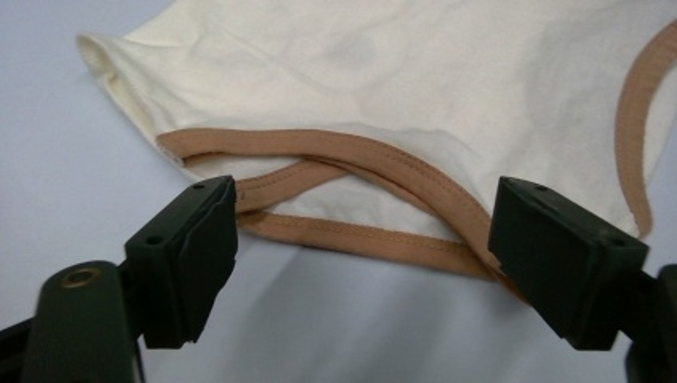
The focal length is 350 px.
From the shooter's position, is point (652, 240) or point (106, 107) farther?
point (106, 107)

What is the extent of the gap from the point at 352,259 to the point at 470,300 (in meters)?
0.042

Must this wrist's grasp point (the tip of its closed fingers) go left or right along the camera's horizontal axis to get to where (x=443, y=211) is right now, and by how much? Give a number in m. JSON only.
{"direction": "right", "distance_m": 0.029}

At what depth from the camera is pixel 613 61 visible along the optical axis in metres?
0.160

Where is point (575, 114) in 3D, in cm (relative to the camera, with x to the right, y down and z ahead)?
(10.2, -3.4, 14.8)

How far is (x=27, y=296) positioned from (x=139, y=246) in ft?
0.304

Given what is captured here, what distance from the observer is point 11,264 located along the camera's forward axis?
0.406ft

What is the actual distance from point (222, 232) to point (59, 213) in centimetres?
9.0

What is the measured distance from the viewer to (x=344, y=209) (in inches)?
5.17

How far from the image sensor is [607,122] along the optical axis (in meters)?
0.146

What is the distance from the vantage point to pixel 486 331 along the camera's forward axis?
4.44 inches

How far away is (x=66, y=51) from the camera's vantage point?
16.9cm

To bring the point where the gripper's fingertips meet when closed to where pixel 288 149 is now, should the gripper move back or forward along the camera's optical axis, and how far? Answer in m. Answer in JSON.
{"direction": "forward", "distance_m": 0.023}

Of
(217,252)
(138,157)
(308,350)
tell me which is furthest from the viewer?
(138,157)

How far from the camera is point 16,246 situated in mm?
127

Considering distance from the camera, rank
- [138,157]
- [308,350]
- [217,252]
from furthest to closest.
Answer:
[138,157] → [308,350] → [217,252]

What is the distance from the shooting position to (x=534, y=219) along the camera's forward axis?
81 mm

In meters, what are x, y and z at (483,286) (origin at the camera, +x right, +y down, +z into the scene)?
(0.050, 0.033, 0.119)

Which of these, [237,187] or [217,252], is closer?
[217,252]

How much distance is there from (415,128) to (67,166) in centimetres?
14.5

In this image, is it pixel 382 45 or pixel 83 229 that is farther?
pixel 382 45

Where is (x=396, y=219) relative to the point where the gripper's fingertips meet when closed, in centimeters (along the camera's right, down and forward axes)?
(1.2, 0.3, 1.6)

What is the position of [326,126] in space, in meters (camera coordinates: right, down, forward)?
(-0.005, -0.028, 0.147)

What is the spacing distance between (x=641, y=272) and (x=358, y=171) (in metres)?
0.090

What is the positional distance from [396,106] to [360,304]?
3.34 inches

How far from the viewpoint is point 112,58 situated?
0.149 m

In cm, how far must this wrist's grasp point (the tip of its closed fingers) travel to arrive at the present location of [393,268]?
2.3
